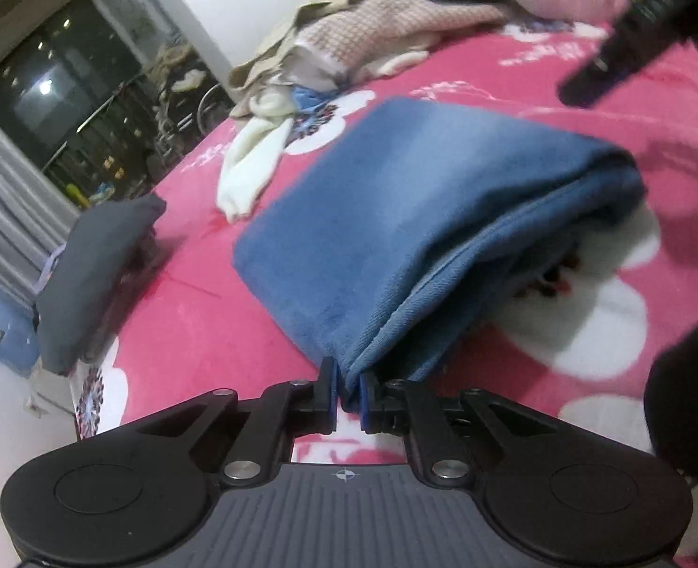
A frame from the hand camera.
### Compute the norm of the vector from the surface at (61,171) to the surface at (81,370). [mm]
3013

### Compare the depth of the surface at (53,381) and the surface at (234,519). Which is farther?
surface at (53,381)

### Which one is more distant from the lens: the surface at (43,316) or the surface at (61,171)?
surface at (61,171)

